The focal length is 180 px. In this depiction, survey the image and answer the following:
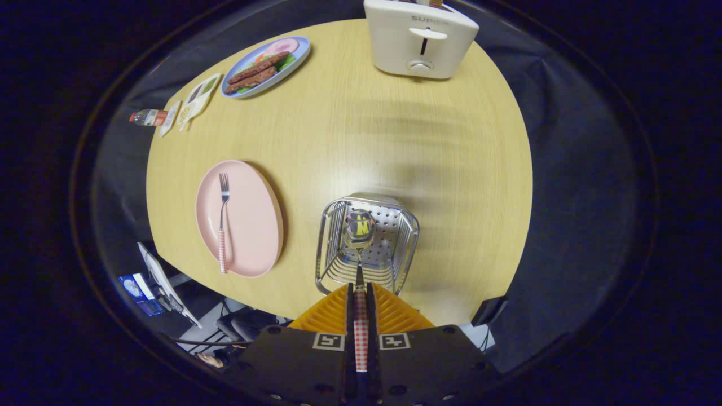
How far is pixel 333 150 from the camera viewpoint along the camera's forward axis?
23.3cm

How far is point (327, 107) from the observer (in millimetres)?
223

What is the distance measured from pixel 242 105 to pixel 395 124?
0.291 m

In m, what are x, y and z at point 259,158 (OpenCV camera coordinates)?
(-0.167, -0.086, 0.241)

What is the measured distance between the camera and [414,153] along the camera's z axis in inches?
8.84

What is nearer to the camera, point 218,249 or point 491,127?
point 491,127

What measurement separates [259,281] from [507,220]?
17.54 inches

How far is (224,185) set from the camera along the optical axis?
0.242 m

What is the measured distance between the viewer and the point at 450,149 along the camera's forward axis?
21.8cm

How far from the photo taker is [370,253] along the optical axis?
236mm

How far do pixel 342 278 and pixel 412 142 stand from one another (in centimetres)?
24.1

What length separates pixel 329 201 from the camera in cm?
24.3

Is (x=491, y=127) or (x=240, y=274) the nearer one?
(x=491, y=127)

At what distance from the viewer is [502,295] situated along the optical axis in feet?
0.760

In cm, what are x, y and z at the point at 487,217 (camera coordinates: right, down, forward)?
(18.0, 1.8, 22.4)

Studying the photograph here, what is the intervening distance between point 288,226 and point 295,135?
155mm

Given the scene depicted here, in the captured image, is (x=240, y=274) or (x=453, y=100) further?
(x=240, y=274)
